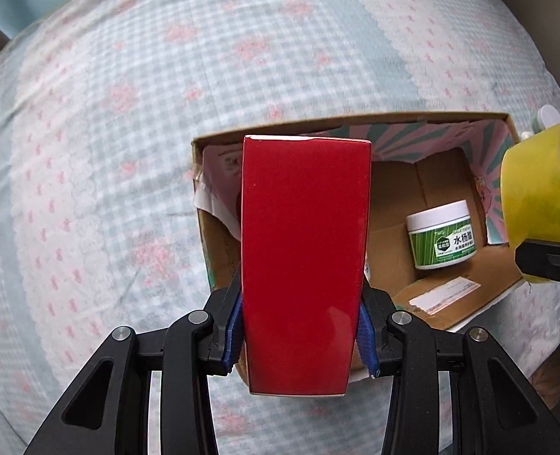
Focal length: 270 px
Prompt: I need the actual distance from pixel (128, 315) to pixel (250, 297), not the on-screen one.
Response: about 235 millimeters

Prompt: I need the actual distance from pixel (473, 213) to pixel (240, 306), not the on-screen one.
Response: about 327 millimeters

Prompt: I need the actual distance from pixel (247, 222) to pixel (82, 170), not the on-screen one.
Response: about 297 millimeters

